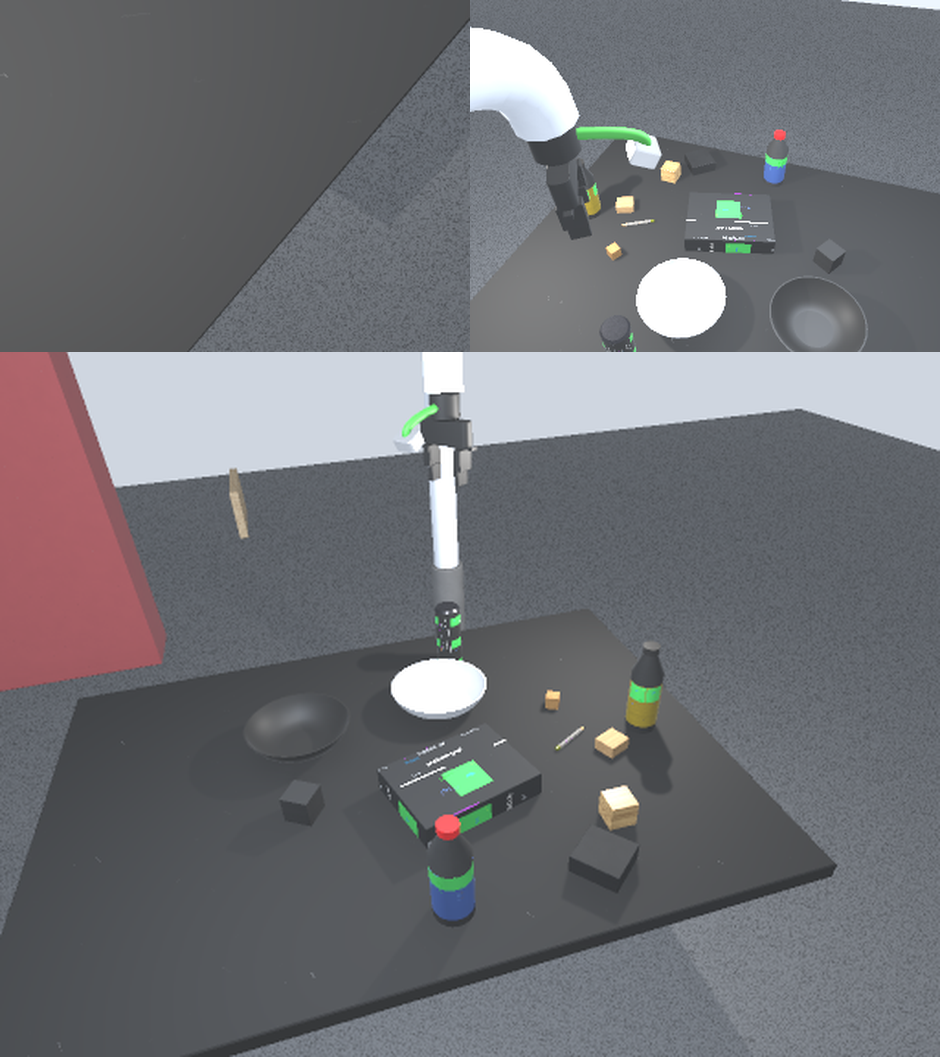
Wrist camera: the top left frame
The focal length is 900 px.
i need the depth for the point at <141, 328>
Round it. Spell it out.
Sixty centimetres
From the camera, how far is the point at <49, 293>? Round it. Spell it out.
Fifty-nine centimetres
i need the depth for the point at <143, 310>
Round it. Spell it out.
Sixty centimetres
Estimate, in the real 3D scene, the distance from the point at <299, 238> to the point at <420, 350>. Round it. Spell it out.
Twenty-nine centimetres
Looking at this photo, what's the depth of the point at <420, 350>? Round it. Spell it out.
One hundred forty-four centimetres
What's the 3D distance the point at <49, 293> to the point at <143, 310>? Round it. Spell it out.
Six centimetres
